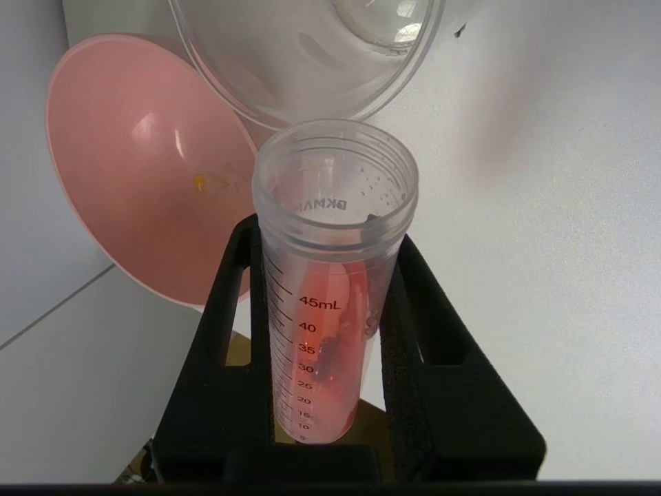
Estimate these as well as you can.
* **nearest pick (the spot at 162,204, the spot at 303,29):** the spot at 303,29
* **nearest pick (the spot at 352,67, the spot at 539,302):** the spot at 352,67
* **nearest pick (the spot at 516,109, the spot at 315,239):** the spot at 315,239
